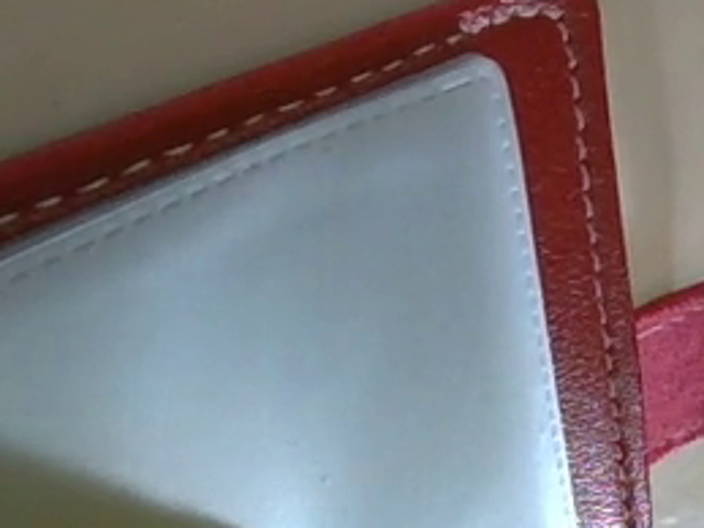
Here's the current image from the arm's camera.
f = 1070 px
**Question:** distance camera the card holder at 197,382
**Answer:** approx. 0.082m

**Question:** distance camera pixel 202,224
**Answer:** approx. 0.079m

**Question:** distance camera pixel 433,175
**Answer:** approx. 0.088m

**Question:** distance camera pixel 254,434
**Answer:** approx. 0.086m

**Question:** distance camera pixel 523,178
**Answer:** approx. 0.093m

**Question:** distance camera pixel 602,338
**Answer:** approx. 0.105m

